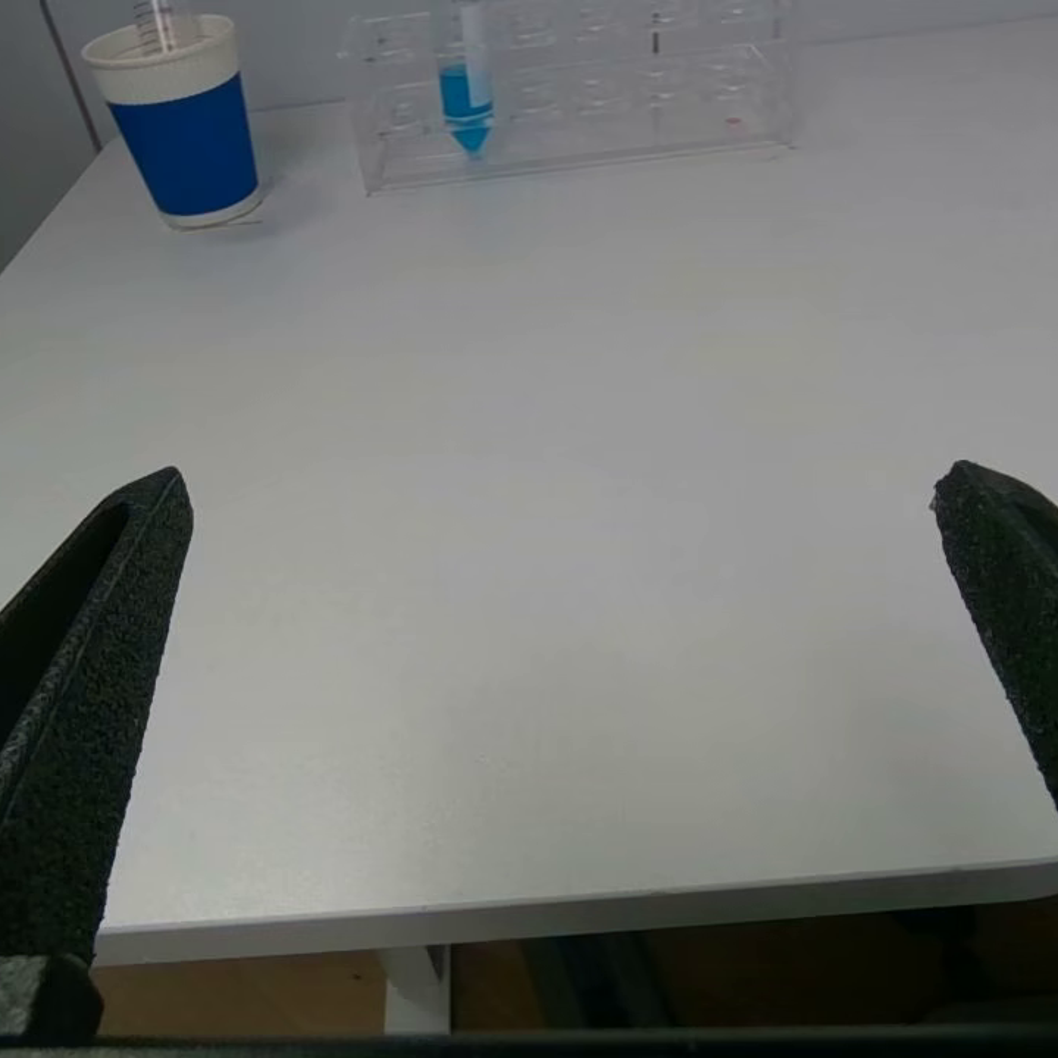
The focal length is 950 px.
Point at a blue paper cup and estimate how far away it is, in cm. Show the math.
Position in the image: (166, 85)
Edges: (123, 135), (246, 111)
Span in the image = √((246 - 123)² + (135 - 111)²) = 125 px
Actual span ≈ 6.3 cm
Distance from the camera = focal length × actual span / span in the image = 950 × 6.3 / 125 = 47.9 cm
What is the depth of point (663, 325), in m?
0.390
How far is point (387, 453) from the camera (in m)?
0.349
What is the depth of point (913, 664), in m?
0.252
